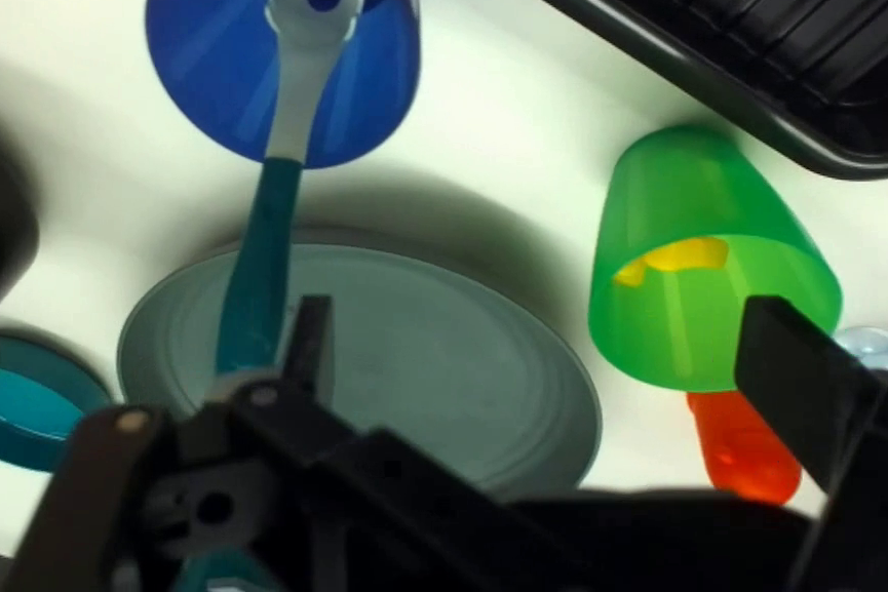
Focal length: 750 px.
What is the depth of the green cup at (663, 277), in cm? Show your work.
Actual size ≈ 7.3 cm
Opposite edges: (589, 321), (785, 206)
Size in pixels = √((785 - 589)² + (321 - 206)²) = 227 px
Depth = focal length × actual size / size in pixels = 750 × 7.3 / 227 = 24.1 cm
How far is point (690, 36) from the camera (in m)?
0.25
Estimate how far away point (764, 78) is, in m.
0.26
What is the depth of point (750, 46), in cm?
26.4
